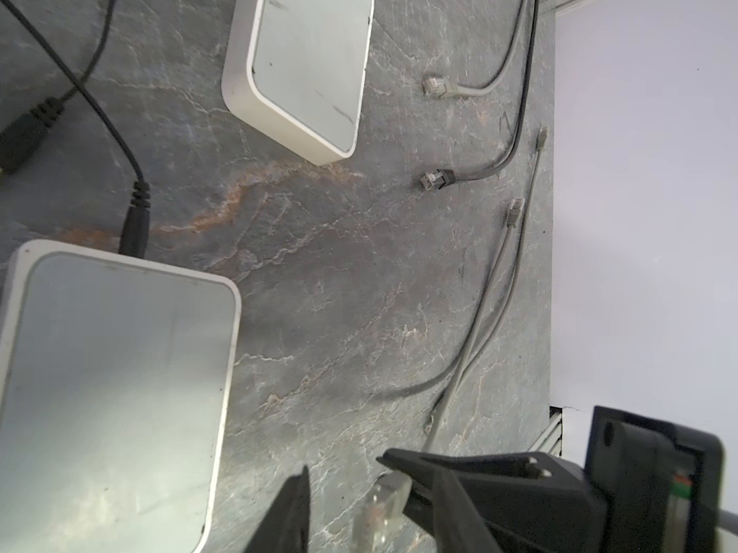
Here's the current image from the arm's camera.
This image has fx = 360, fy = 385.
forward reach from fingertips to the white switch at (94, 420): 2.4 centimetres
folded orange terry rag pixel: not in frame
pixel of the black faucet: not in the image
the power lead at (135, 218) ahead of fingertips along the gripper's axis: 6.5 centimetres
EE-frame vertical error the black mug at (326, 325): no black mug visible
